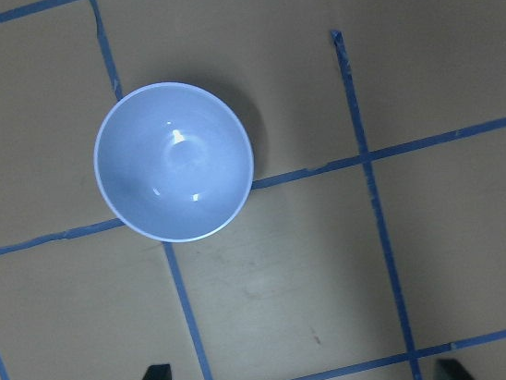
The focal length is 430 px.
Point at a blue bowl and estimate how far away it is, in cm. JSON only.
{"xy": [174, 158], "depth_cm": 46.3}
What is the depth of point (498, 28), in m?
0.441
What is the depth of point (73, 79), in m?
0.456
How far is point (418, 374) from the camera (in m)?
0.502
